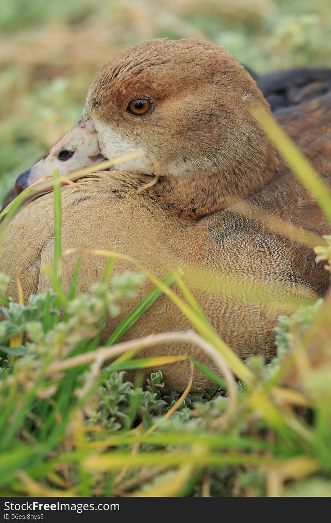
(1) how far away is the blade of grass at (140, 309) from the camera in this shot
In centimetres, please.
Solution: The blade of grass at (140, 309) sits about 34.7 cm away.
